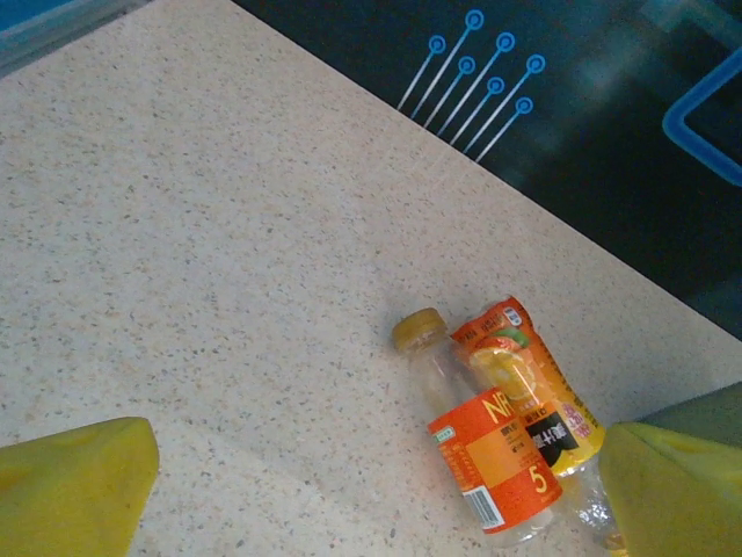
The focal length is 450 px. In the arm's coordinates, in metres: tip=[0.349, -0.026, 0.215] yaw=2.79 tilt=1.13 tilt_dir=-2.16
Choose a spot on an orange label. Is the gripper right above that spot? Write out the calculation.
Orange label: pixel (506, 480)
Spot straight below the gripper: (210, 528)
Gap right in the picture ≈ 0.160 m
Gap up in the picture ≈ 0.031 m
Picture right, in the arm's axes = (cos(yaw), sin(yaw)) = (cos(2.79), sin(2.79)) = (-0.939, 0.344)
Picture up, in the arm's axes = (-sin(yaw), cos(yaw)) = (-0.344, -0.939)
Move = gap right × picture right + gap up × picture up = 0.160 × (-0.939, 0.344) + 0.031 × (-0.344, -0.939) = (-0.161, 0.026) m
Target = tip + move = (0.349, -0.026) + (-0.161, 0.026) = (0.188, 0.000) m
Length of the move = √((-0.161)² + 0.026²) = 0.163 m
Lined up (within 0.02 m)? 0.163 ≥ 0.02, so no
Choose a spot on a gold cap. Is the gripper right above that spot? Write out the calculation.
Gold cap: pixel (426, 322)
Spot straight below the gripper: (210, 528)
Gap right in the picture ≈ 0.115 m
Gap up in the picture ≈ 0.136 m
Picture right, in the arm's axes = (cos(yaw), sin(yaw)) = (cos(2.79), sin(2.79)) = (-0.939, 0.344)
Picture up, in the arm's axes = (-sin(yaw), cos(yaw)) = (-0.344, -0.939)
Move = gap right × picture right + gap up × picture up = 0.115 × (-0.939, 0.344) + 0.136 × (-0.344, -0.939) = (-0.155, -0.088) m
Target = tip + move = (0.349, -0.026) + (-0.155, -0.088) = (0.194, -0.114) m
Length of the move = √((-0.155)² + (-0.088)²) = 0.178 m
Lined up (within 0.02 m)? 0.178 ≥ 0.02, so no
